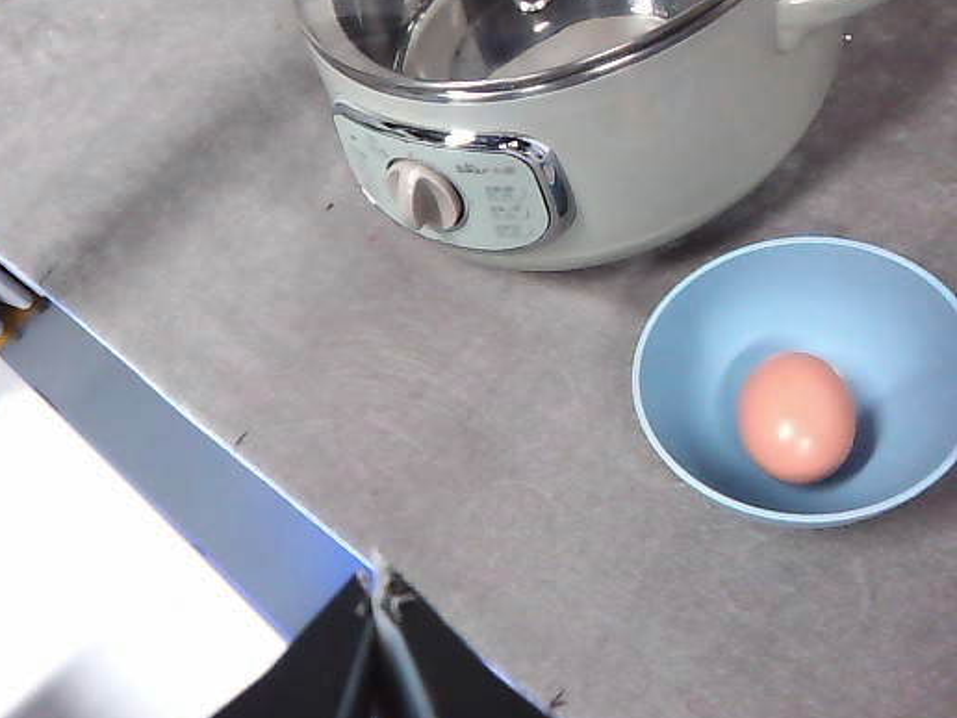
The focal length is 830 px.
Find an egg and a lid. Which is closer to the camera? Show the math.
Egg: pixel (794, 416), depth ≈ 32.8 cm
Lid: pixel (514, 36), depth ≈ 47.3 cm
Depths: 32.8 < 47.3
Answer: egg
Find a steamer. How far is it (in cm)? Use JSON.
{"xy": [605, 166], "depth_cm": 34.2}
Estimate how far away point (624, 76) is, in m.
0.308
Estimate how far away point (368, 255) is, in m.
0.486
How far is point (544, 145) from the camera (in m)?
0.333
